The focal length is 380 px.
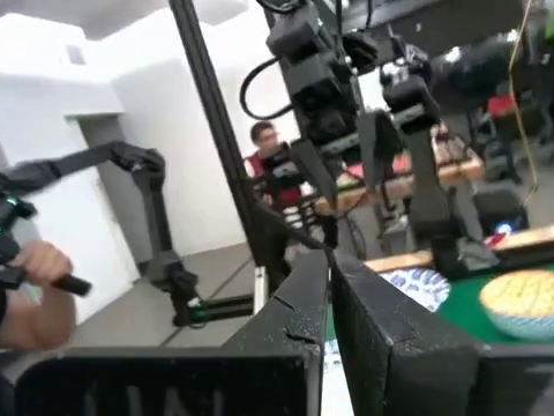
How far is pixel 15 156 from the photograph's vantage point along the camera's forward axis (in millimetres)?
2989

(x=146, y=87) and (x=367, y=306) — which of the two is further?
(x=146, y=87)

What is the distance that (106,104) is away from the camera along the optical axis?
3.838 metres

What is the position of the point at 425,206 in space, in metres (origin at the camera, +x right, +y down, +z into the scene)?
(0.271, -0.003, 0.668)

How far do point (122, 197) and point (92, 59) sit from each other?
1.374 meters

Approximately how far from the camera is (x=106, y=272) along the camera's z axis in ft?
11.980

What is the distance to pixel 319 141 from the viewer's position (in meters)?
0.363

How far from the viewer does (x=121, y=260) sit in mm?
3823

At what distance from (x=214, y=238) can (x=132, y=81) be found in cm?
177.1

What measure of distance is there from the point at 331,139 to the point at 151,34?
3.893m

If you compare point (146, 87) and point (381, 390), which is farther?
point (146, 87)

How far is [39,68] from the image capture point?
10.822 feet

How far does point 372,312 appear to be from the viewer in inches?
2.72

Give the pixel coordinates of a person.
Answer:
(267, 146)

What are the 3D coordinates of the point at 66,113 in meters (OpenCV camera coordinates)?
(-1.858, -0.833, 3.433)

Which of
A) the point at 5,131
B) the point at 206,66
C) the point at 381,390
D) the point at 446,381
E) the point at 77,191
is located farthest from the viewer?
the point at 77,191

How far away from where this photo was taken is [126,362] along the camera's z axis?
0.115 ft

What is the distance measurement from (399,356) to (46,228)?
3738 millimetres
